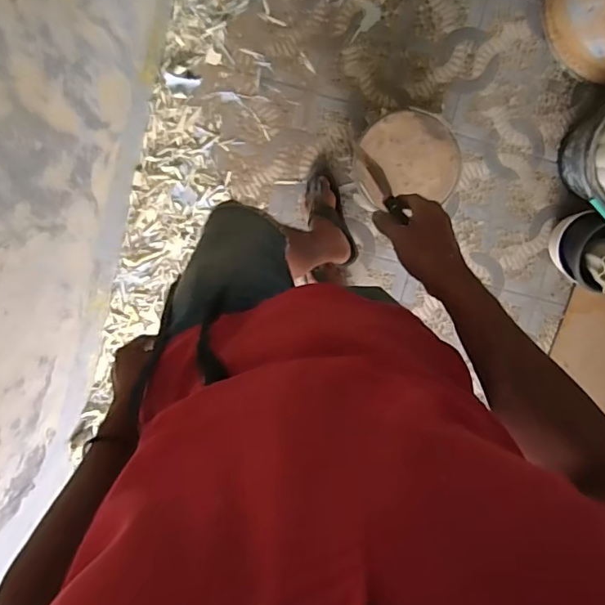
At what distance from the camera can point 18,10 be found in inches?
29.99

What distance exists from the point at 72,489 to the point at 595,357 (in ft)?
3.85

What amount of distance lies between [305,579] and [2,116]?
861mm

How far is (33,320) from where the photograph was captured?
3.624 feet

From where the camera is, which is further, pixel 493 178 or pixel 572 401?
pixel 493 178

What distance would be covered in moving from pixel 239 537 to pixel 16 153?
84.7 cm

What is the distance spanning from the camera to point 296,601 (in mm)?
205

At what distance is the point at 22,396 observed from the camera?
3.796 ft

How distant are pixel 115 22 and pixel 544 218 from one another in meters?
1.17

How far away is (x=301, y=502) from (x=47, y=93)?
0.92 meters

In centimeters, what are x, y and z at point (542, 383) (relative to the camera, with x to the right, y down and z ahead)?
(23.1, 7.4, 45.0)

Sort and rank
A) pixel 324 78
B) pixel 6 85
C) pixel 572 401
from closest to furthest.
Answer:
1. pixel 572 401
2. pixel 6 85
3. pixel 324 78

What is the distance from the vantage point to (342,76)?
4.202 feet

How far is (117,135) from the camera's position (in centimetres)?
120.4

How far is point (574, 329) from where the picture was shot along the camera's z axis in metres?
1.25

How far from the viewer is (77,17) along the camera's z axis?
91.2cm

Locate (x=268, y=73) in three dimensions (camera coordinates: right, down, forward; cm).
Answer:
(-8.1, -62.8, 129.2)

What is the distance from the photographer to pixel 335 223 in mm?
1271

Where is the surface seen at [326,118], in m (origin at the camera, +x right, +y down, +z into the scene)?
(0.077, -0.516, 1.309)

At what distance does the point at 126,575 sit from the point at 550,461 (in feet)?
1.13

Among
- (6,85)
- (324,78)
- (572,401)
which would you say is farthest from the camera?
(324,78)

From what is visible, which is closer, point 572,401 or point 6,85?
point 572,401
